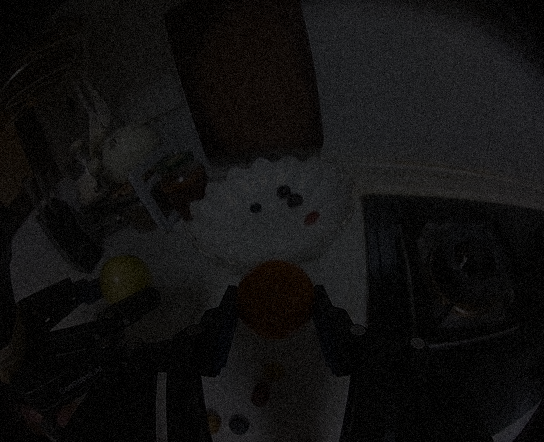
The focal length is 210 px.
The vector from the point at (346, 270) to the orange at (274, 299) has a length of 209 mm.
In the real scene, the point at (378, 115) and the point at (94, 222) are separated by 837 mm, point to point.
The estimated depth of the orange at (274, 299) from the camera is 99 mm.
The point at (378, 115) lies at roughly 319 mm from the camera.
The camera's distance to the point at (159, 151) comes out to 397 mm.
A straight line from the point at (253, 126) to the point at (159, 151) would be 221 mm long.
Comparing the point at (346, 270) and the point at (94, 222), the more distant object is the point at (94, 222).
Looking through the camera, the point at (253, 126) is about 373 mm away.
